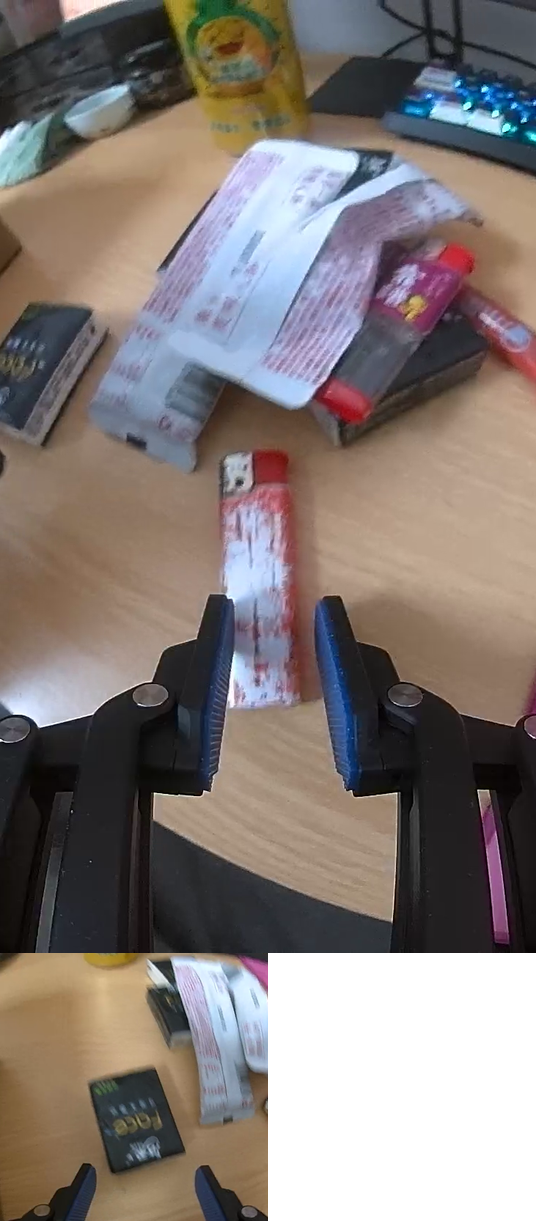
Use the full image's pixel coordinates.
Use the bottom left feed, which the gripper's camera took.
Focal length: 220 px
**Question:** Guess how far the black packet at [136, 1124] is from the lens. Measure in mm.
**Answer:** 131 mm

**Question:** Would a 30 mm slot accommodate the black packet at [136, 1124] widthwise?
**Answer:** no

